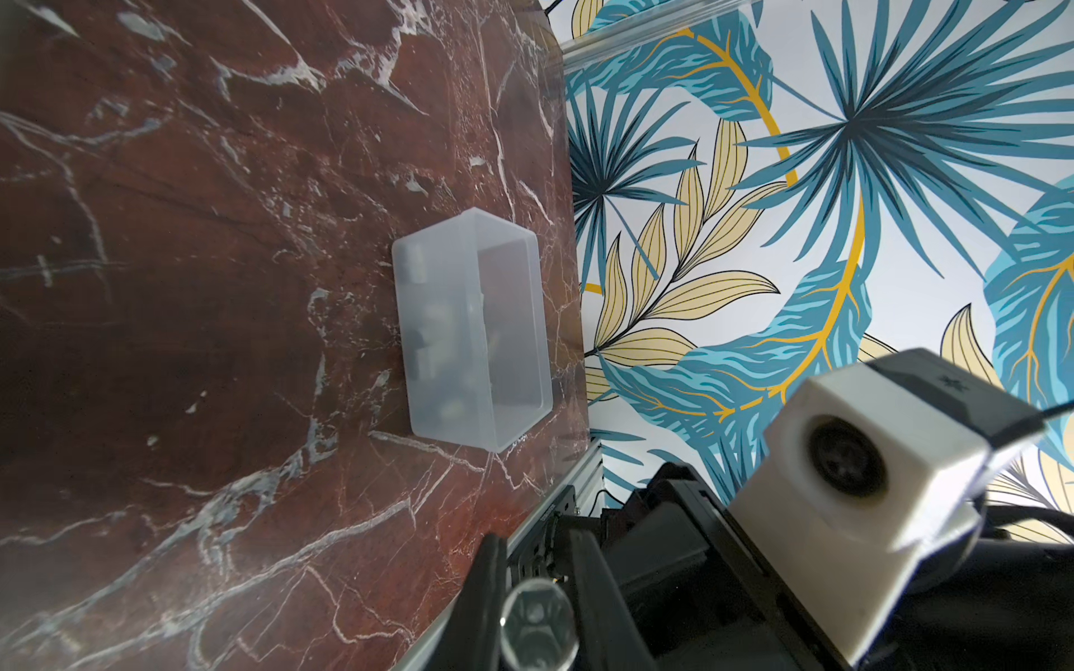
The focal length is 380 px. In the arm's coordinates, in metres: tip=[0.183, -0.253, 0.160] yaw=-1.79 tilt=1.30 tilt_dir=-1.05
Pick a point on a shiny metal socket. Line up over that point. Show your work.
Shiny metal socket: at (537, 625)
Going straight down, the gripper lands at: (179, 508)
Gap right in the picture ≈ -0.028 m, ignoring height (the point only appears right of the landing spot because of the viewpoint)
Gap up in the picture ≈ -0.004 m
Picture right, in the arm's axes = (cos(yaw), sin(yaw)) = (cos(-1.79), sin(-1.79)) = (-0.217, -0.976)
Picture up, in the arm's axes = (-sin(yaw), cos(yaw)) = (0.976, -0.217)
Move = gap right × picture right + gap up × picture up = -0.028 × (-0.217, -0.976) + (-0.004) × (0.976, -0.217) = (0.002, 0.028) m
Target = tip + move = (0.183, -0.253) + (0.002, 0.028) = (0.185, -0.225) m
Distance to move = √(0.002² + 0.028²) = 0.028 m
Lined up already (within 0.02 m)? 0.028 ≥ 0.02, so no
